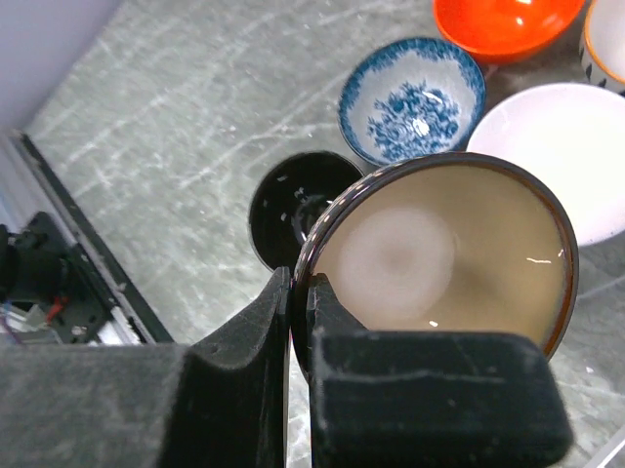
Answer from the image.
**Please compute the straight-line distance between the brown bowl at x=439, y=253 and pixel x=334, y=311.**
Roughly 3 inches.

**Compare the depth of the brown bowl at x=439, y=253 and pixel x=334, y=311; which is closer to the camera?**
Pixel x=334, y=311.

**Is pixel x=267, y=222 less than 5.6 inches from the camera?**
Nope.

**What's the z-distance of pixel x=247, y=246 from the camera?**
Roughly 16 inches.

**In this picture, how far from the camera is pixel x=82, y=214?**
Roughly 20 inches.

